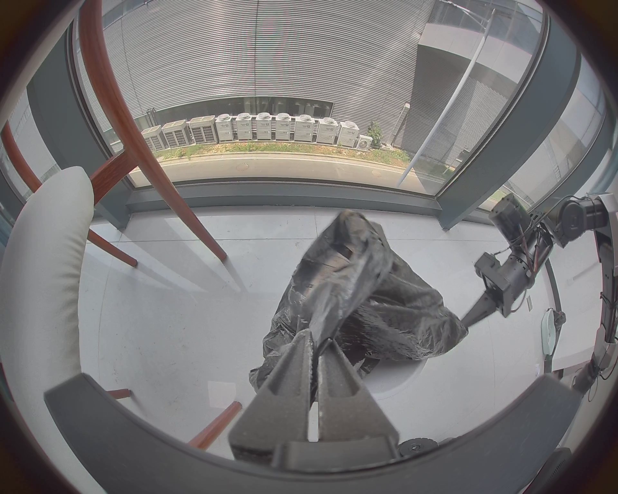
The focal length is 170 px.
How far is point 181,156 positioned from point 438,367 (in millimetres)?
1086

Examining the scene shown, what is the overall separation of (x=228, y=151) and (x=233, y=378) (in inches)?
24.76

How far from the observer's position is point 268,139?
420 mm

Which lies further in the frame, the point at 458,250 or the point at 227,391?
the point at 458,250

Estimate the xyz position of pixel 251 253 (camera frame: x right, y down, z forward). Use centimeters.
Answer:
(-16.8, 1.7, 48.0)

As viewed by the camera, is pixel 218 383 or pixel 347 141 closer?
pixel 218 383

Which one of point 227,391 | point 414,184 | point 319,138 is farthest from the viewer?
point 414,184

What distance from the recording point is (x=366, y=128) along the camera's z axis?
0.401 meters

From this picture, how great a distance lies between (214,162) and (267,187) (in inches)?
7.67

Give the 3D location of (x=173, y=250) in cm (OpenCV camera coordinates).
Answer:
(-42.3, 0.9, 43.6)

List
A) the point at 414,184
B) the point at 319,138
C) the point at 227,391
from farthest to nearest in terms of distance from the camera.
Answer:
1. the point at 414,184
2. the point at 319,138
3. the point at 227,391

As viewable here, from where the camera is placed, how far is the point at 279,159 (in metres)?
0.489

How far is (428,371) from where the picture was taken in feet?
1.269

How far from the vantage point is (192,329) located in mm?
360

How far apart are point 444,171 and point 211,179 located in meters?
0.909

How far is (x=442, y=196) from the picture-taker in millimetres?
647

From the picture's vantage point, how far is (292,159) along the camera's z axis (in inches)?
19.39

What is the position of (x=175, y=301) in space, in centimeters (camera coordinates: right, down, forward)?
(-37.1, 15.1, 37.8)

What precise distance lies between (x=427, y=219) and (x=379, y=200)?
299 mm

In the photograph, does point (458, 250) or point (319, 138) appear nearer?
point (319, 138)

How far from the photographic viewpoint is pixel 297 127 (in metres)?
0.396

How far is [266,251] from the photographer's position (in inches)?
19.33

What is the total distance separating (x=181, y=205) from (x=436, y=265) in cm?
82.2
